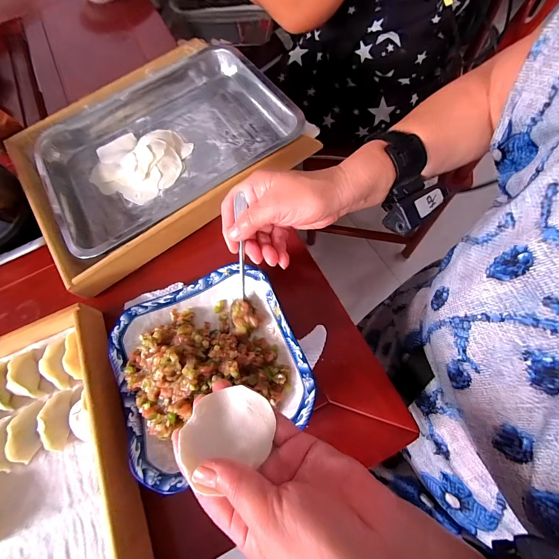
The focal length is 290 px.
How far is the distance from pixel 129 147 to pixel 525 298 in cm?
52.2

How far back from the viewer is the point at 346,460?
18.8 cm

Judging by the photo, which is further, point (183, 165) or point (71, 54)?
point (71, 54)

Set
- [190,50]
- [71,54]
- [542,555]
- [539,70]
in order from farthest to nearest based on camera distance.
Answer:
1. [71,54]
2. [190,50]
3. [539,70]
4. [542,555]

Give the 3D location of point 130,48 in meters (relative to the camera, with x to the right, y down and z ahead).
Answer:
(-0.315, -0.488, 0.615)

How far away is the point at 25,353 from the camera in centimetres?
32.9

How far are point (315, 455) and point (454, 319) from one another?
14.6cm

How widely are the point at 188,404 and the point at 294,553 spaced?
149 millimetres

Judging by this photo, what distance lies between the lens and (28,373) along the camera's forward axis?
0.323 meters

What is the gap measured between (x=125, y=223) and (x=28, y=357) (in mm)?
195

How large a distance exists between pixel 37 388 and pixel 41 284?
139 mm

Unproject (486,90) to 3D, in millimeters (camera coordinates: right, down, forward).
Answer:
(194, -178, 274)

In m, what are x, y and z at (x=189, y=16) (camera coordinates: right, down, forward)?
(-0.311, -0.907, 1.004)

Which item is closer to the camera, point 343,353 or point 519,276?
point 519,276

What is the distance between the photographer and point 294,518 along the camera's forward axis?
153 millimetres

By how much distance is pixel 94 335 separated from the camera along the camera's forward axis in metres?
0.329

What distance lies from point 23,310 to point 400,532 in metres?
0.463

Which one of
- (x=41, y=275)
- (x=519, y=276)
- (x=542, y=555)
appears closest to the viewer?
(x=542, y=555)

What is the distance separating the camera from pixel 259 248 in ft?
0.983

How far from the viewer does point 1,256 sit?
1.368ft

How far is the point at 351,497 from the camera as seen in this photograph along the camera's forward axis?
16.6cm

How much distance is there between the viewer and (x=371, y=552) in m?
0.144

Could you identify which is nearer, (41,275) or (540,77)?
(540,77)
